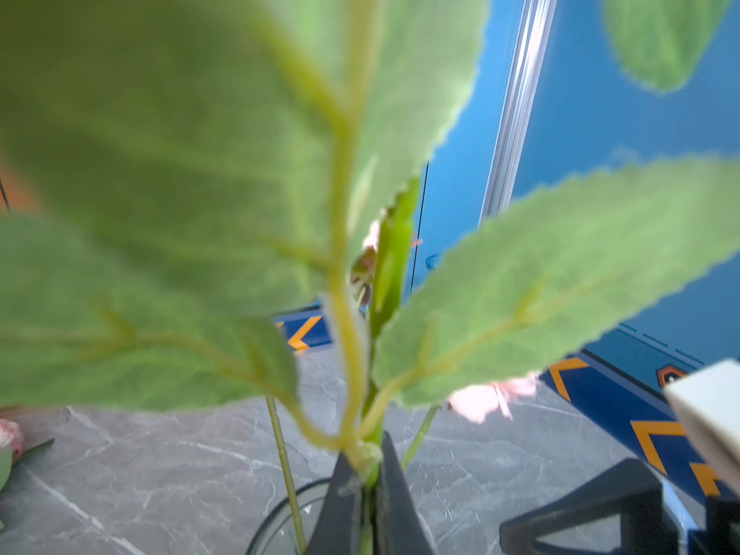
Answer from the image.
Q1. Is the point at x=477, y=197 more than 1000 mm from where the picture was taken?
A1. no

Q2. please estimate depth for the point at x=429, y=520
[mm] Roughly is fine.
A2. approximately 390 mm

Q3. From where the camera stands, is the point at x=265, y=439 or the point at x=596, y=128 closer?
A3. the point at x=265, y=439

